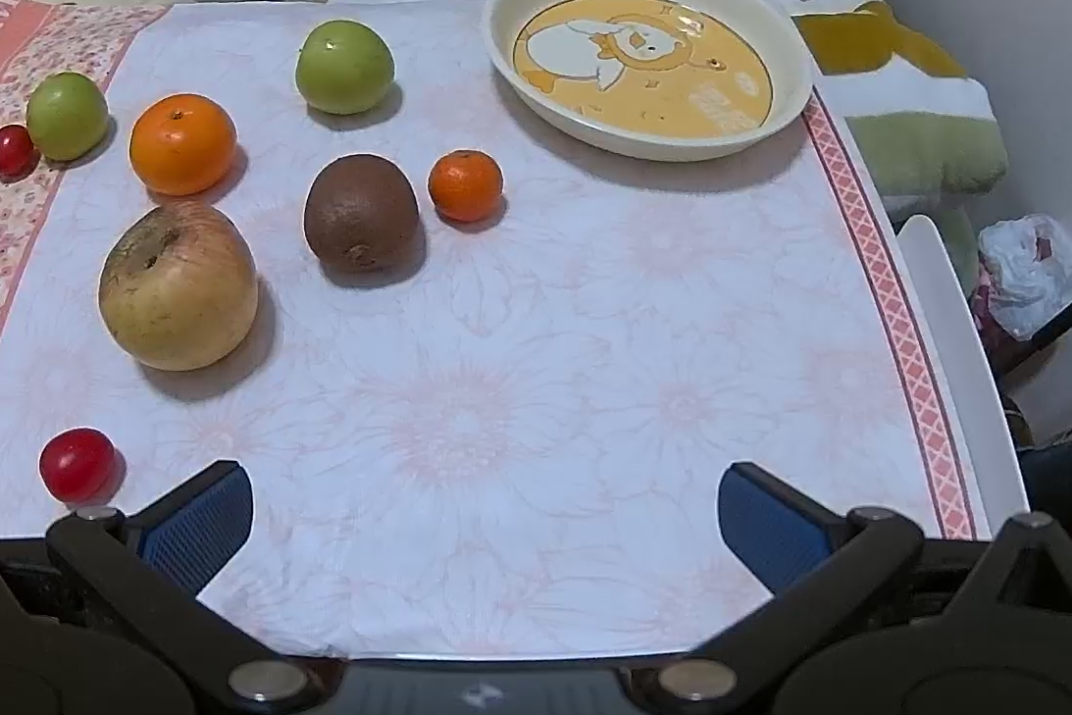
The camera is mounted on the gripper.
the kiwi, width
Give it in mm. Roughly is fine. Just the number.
53

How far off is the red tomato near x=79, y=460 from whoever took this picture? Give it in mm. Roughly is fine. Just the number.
268

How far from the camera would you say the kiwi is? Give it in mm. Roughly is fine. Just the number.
325

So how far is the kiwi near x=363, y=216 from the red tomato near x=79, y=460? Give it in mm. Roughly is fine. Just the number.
165

